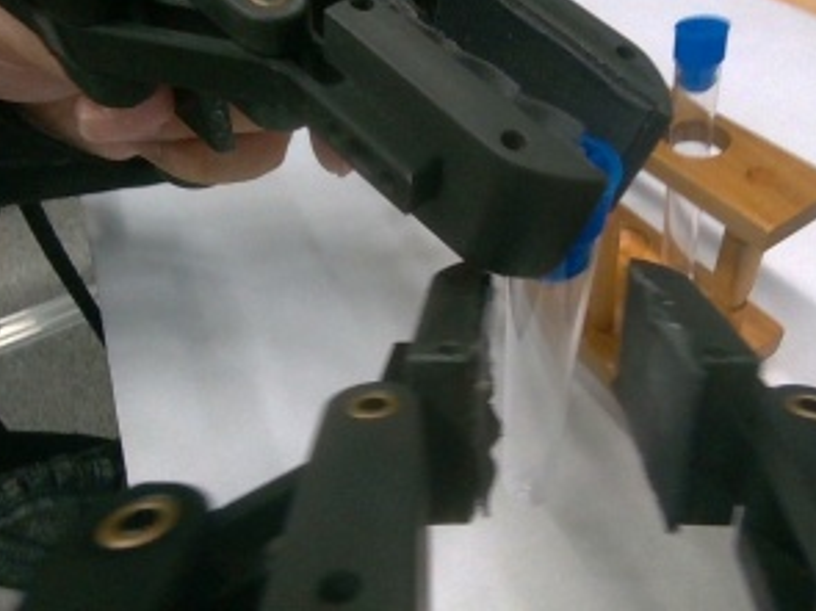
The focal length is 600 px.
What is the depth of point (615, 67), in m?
0.08
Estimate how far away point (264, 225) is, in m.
0.33
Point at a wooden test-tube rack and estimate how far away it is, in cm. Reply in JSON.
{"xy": [753, 186], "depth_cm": 18.6}
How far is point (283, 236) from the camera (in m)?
0.32
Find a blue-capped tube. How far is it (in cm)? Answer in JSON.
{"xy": [543, 302], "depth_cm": 10.3}
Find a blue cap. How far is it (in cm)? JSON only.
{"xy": [698, 48], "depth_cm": 18.2}
